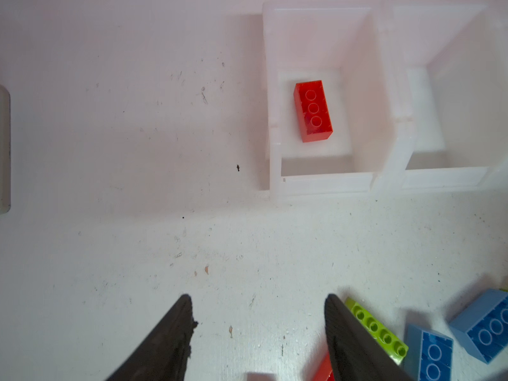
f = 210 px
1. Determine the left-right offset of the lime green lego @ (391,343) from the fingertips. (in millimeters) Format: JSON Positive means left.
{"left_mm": -129}
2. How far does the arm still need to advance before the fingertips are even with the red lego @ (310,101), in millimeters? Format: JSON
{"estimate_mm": 207}
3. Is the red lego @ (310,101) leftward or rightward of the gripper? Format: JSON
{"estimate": "right"}
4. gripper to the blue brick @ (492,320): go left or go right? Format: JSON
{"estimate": "right"}
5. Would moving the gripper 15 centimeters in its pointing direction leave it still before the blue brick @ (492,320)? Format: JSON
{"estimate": false}
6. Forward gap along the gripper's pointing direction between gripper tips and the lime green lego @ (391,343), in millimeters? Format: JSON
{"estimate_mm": 58}
